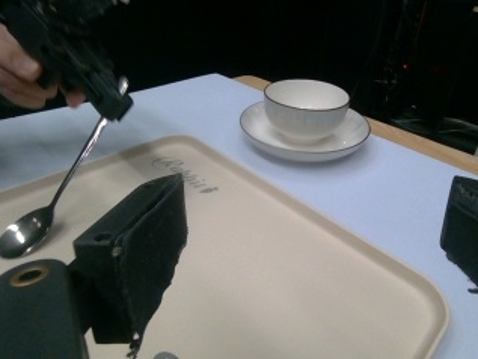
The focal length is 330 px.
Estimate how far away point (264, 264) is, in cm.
28.1
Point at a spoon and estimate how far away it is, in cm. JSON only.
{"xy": [23, 236], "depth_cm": 28.0}
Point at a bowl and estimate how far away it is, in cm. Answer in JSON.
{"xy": [299, 121], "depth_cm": 40.1}
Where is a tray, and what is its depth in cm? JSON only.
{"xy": [285, 291], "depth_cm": 25.9}
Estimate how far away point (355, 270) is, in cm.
27.8
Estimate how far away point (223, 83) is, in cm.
66.5
